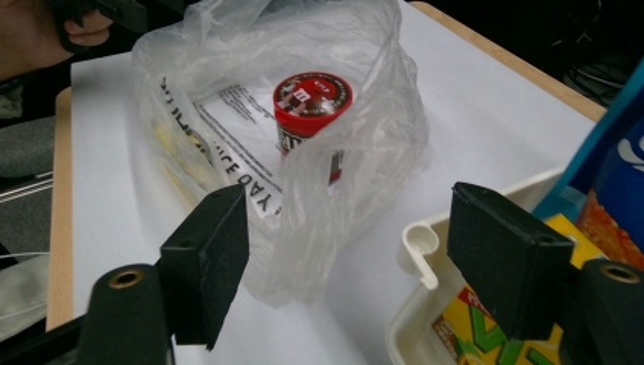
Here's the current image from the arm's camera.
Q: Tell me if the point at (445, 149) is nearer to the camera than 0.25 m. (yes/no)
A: no
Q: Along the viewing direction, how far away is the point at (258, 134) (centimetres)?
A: I'd estimate 34.1 cm.
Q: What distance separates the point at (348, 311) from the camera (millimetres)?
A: Maybe 229 mm.
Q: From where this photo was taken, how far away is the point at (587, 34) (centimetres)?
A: It's about 148.9 cm away.
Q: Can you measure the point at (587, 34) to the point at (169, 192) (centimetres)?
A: Roughly 192.1 cm in a straight line.
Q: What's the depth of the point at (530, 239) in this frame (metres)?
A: The depth is 0.069 m.
